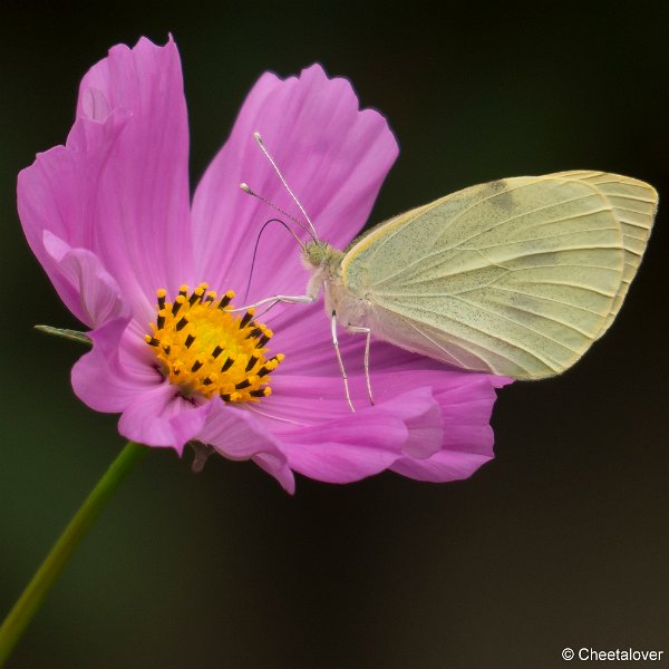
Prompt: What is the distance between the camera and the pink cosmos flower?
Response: It's about 15.7 centimeters away.

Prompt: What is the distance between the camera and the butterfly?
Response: It's about 15.4 centimeters away.

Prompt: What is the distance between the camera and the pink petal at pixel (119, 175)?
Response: It's about 14.4 centimeters away.

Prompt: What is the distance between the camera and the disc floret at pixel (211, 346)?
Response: It's about 14.6 centimeters away.

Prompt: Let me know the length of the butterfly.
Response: About 3.5 centimeters, I think.

